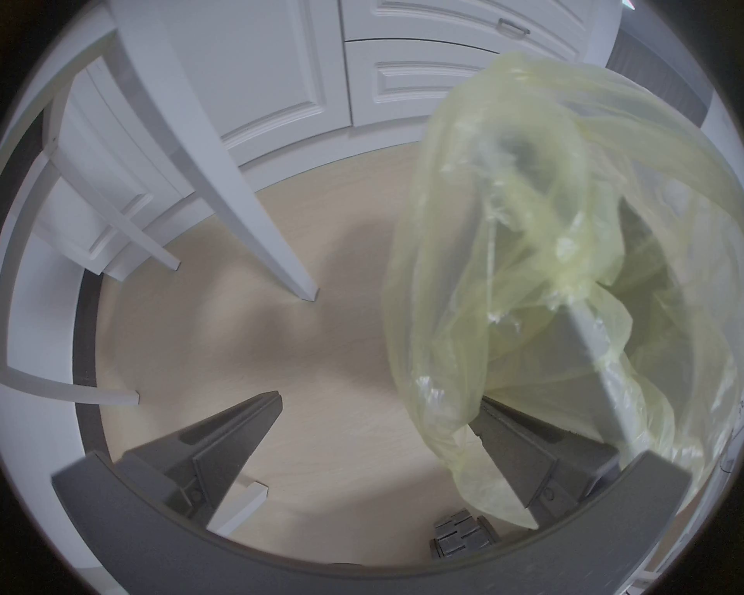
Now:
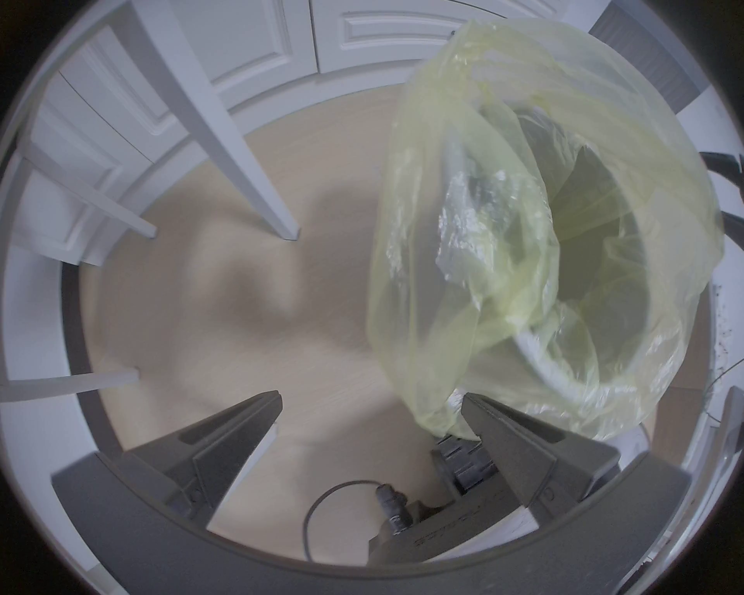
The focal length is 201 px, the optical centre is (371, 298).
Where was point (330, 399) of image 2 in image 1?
[328, 475]
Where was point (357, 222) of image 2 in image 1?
[379, 289]
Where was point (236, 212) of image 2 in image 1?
[259, 261]
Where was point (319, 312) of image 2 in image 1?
[329, 382]
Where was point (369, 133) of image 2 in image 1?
[399, 193]
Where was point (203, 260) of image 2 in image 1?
[219, 305]
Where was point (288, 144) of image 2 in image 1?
[317, 198]
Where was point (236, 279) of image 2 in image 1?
[248, 332]
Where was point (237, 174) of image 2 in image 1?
[250, 237]
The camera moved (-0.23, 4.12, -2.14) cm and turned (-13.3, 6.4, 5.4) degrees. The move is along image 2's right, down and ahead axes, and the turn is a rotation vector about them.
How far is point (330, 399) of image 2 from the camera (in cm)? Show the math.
Match in image 1: (328, 475)
Lens distortion: too large to triangulate
Depth: about 29.1 cm
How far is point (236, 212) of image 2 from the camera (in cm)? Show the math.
Match in image 1: (259, 261)
Lens distortion: too large to triangulate
Depth: about 31.9 cm
